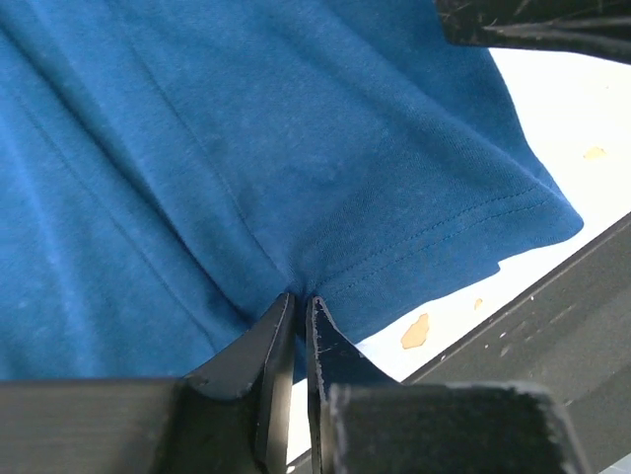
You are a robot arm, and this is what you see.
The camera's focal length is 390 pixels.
What is the remaining forward travel for the fingers to reach the navy cloth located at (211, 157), in cm? A rough figure will do. Write numbers in words.
three centimetres
How much do the fingers need to go left or right to get in line with the navy cloth, in cm? A rough figure will do. Write numbers in words.
three centimetres left
